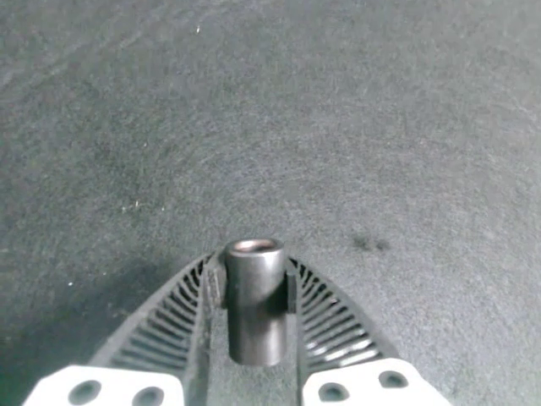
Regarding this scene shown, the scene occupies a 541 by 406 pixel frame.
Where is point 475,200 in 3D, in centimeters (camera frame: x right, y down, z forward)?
(11.6, 0.1, 21.4)

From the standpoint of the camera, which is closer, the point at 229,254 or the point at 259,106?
the point at 229,254

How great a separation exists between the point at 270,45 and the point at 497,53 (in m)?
0.160

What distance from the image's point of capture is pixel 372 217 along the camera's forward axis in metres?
0.196

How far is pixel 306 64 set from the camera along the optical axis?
0.219 meters

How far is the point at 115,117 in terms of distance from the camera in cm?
18.2

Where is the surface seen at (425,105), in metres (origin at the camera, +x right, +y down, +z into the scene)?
(0.094, -0.055, 0.229)

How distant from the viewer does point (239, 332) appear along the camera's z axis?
0.123 metres

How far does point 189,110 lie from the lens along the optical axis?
192mm

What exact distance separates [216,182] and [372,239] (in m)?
0.082

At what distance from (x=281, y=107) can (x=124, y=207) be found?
3.74 inches

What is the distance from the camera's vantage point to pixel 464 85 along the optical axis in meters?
0.242

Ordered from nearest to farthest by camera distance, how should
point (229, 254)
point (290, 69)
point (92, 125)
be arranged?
point (229, 254) → point (92, 125) → point (290, 69)

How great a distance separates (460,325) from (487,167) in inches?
3.67

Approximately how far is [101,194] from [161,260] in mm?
39

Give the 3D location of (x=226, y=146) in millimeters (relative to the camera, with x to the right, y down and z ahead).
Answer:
(-20, -25, 190)

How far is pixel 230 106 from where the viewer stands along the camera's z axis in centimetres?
19.8

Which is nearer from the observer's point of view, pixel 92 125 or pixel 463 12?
pixel 92 125

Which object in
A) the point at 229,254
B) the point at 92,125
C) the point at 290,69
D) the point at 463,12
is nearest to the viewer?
the point at 229,254

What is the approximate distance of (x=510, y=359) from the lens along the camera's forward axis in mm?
186

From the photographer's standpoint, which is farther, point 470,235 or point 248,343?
point 470,235

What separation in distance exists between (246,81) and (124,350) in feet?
0.510

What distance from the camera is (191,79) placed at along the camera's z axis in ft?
0.650
